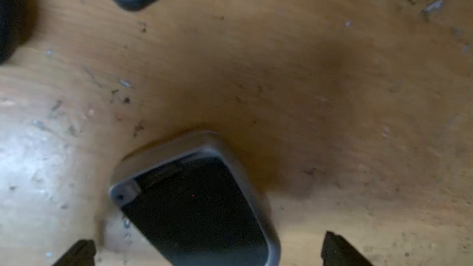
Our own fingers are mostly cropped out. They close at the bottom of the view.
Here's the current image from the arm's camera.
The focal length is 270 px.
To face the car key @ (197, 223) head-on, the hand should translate 3 millimeters left and 11 millimeters up.
